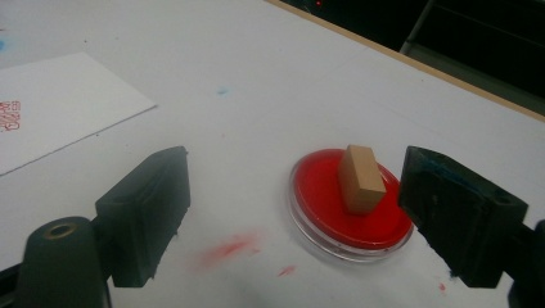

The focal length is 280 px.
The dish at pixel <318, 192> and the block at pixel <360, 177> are 2.9 centimeters apart.
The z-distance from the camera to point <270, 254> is 15.0 centimeters.
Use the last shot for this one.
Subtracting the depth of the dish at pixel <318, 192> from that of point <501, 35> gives 113.2 centimeters.
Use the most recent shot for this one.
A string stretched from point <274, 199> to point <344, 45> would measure 30.9 centimeters.
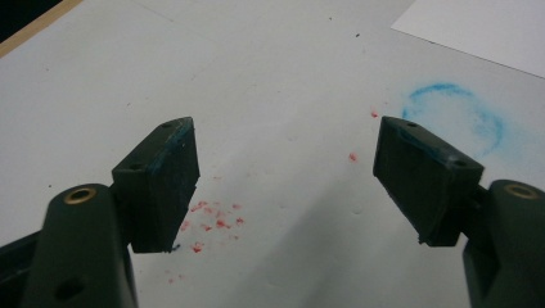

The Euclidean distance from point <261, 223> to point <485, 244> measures 9.6 centimeters.
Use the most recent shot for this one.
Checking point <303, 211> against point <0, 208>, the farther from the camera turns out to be point <0, 208>.
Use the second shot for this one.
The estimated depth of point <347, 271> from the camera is 12.3 centimeters.
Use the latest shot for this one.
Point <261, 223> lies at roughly 14.2 centimeters from the camera.
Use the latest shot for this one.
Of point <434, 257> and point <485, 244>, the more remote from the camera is point <434, 257>.
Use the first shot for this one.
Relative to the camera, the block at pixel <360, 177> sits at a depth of 15.0 centimeters.
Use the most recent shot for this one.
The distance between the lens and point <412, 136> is 8.7 centimeters.
